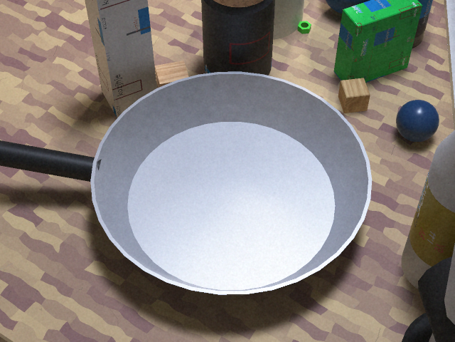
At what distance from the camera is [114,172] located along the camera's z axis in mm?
699

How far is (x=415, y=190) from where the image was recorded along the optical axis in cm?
71.5

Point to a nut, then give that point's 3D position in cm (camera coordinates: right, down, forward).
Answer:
(304, 25), at (8.3, -15.7, 84.9)

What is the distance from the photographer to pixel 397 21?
0.75m

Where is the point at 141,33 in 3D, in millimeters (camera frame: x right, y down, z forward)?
(-77, -124, 705)

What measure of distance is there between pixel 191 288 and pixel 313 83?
29.0 centimetres

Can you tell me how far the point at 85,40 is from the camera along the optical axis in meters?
0.84

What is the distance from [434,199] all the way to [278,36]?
329mm

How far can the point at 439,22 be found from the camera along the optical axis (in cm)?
85.6

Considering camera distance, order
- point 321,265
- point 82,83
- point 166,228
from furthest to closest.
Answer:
point 82,83 → point 166,228 → point 321,265

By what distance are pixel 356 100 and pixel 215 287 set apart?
0.24 m

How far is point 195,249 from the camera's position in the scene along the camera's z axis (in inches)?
26.48

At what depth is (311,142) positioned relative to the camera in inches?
29.03

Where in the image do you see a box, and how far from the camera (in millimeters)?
[376,38], 753 millimeters

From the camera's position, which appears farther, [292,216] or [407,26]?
[407,26]

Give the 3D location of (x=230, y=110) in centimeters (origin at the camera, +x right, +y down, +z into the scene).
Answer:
(0.3, -5.8, 75.8)

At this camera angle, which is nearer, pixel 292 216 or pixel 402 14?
pixel 292 216

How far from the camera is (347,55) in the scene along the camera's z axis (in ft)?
2.52

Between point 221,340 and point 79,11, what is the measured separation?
42.6 centimetres
